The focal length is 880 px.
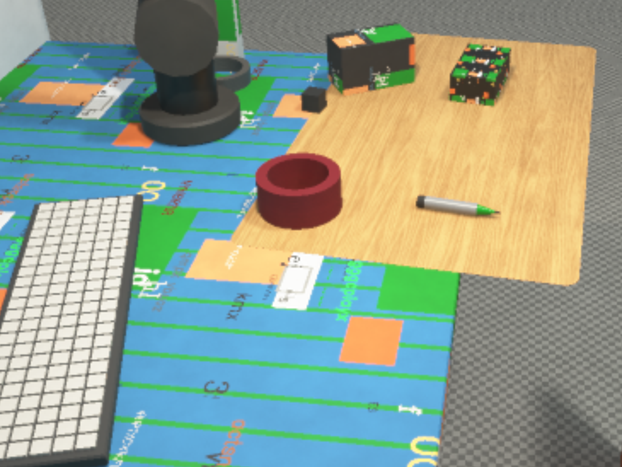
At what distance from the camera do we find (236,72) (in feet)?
4.80

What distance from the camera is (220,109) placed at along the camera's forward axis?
127.4 centimetres

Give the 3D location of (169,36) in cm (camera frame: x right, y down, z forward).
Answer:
(-18.3, -25.8, 118.1)

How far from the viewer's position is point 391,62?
1367 mm

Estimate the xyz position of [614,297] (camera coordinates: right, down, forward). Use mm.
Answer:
(845, 178, 2391)

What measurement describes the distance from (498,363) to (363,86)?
3.535ft

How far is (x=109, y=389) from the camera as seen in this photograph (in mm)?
845

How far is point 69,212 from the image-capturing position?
1109 millimetres

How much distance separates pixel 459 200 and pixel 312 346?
12.64 inches

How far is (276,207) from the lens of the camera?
1062 millimetres

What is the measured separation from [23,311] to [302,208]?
325mm

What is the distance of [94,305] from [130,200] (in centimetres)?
20.7

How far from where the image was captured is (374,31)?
1.38 m

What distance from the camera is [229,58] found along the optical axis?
145.6cm

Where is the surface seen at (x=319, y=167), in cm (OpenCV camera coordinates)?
(1.2, -8.3, 111.5)

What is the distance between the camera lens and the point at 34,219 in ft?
3.61
